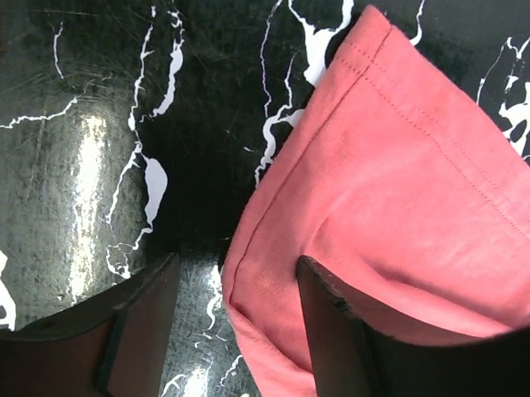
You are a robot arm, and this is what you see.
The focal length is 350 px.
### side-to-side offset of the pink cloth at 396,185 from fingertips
Right by 68 mm

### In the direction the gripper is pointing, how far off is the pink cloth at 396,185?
27 mm

